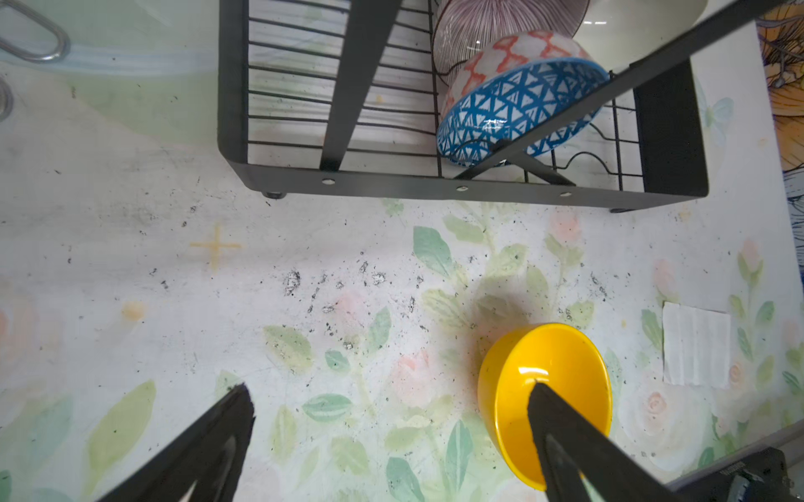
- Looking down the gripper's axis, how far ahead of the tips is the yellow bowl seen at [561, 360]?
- about 114 mm
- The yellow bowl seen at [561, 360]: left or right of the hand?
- right
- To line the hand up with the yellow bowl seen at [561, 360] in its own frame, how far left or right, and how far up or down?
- 149 mm right, then 110 mm down
